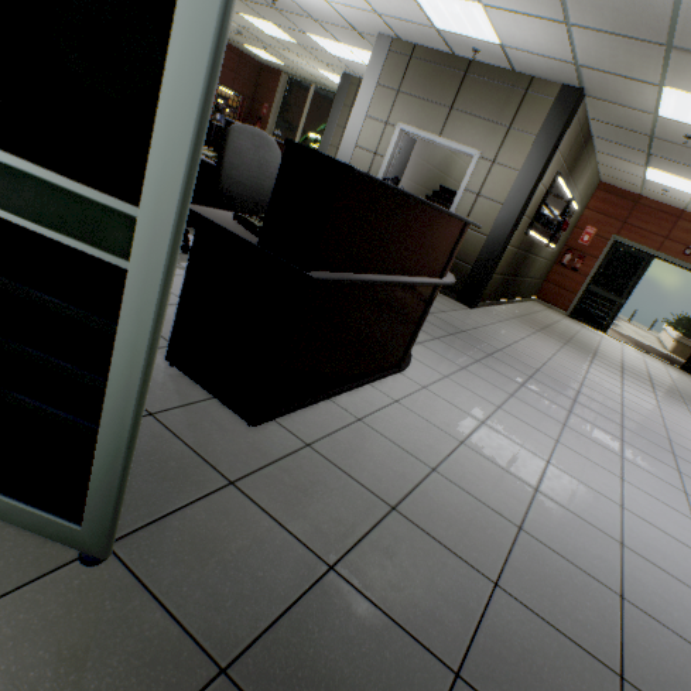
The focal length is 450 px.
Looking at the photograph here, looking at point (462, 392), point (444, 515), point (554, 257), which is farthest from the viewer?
point (554, 257)

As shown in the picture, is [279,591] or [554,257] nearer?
[279,591]

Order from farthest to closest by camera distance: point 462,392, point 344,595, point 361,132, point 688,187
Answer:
1. point 688,187
2. point 361,132
3. point 462,392
4. point 344,595

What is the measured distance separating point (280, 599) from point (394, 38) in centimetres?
863

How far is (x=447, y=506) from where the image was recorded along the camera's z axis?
209cm

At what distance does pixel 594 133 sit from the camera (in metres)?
8.08

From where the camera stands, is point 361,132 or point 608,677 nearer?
point 608,677

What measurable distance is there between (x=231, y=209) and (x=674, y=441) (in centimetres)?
498

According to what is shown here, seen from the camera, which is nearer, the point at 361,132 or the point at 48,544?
the point at 48,544

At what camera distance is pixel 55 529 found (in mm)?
1217

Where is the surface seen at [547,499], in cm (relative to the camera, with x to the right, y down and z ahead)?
(116, 89, 251)

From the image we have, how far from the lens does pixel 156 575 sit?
1.26m

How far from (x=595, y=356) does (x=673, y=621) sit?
6739 millimetres

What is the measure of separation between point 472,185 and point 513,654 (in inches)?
275

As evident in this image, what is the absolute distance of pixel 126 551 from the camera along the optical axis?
1.29m

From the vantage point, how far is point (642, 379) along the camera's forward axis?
299 inches

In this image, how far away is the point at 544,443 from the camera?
3289 mm

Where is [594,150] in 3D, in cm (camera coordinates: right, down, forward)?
(493, -380, 919)

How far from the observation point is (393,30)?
24.3 feet

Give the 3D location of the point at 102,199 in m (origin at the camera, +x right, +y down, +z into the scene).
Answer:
(-0.48, -0.28, 0.93)

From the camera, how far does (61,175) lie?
0.94m

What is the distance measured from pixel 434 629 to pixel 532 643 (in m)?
0.39

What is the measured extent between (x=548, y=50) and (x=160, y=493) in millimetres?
6544
